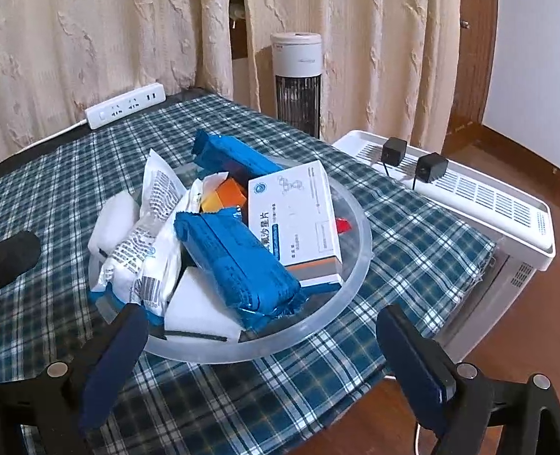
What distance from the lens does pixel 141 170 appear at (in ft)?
1.216

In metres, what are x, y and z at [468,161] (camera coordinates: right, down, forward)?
(1.362, -0.464, 1.846)

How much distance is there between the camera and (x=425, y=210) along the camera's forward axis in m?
0.285

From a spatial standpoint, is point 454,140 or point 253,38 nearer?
point 253,38

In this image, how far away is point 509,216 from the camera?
1.548 ft

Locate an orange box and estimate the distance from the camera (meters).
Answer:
(230, 194), 0.246 meters

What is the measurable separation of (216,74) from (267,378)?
63.2cm

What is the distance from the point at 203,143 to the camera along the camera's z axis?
0.752 ft

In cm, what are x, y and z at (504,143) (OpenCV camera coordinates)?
(180.7, -65.4, 186.5)

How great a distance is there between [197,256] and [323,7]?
705mm

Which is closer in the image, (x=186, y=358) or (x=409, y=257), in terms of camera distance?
(x=186, y=358)

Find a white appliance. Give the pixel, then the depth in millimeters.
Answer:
[481,202], 504 millimeters

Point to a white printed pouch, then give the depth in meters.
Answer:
(146,232), 0.192 meters

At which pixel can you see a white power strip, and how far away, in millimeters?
[124, 103], 554 millimeters

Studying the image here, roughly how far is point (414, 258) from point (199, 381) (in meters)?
0.191

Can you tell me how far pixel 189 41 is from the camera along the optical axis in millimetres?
574

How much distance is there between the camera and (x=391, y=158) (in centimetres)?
59.5

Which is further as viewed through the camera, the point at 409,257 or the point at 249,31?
the point at 249,31

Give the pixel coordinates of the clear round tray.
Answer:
(358,232)

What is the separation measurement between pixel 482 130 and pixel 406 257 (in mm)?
2476

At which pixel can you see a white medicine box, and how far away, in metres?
(294, 222), 0.216 metres

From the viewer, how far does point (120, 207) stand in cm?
22.7

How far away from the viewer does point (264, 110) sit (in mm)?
731
